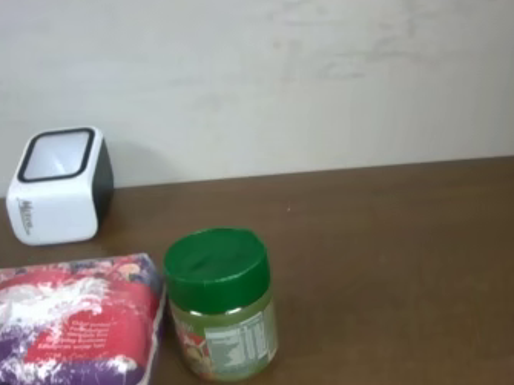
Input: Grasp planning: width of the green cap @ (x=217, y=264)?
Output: Around 6.4 cm.
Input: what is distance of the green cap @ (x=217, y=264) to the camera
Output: Around 30.4 cm.
